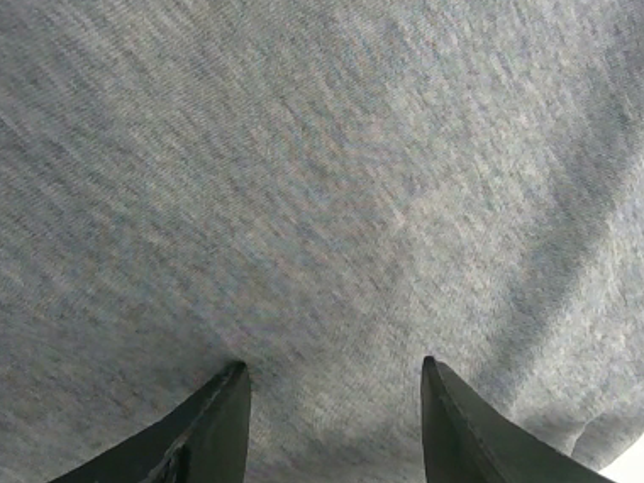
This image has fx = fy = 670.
When point [580, 131] and point [502, 407] are compared by camera distance, the farther is point [502, 407].
Checking point [524, 126] against point [68, 221], the farther from the camera turns out to be point [524, 126].
The z-distance from the camera to point [261, 183] is 0.131 m.
